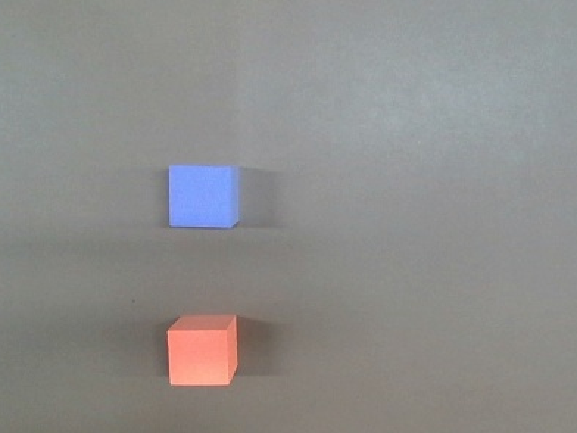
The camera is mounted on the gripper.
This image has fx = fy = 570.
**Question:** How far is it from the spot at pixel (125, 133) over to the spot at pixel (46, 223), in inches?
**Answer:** I'd say 5.3 in.

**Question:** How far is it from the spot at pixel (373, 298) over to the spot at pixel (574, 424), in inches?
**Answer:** I'd say 11.5 in.

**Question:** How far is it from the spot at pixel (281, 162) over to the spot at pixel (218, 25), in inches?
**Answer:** I'd say 6.1 in.

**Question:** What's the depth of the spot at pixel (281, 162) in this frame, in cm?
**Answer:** 62.5 cm from the camera.

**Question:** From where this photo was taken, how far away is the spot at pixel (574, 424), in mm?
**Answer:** The camera is 633 mm from the spot at pixel (574, 424).

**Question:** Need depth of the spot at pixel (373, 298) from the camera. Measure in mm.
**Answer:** 635 mm from the camera.

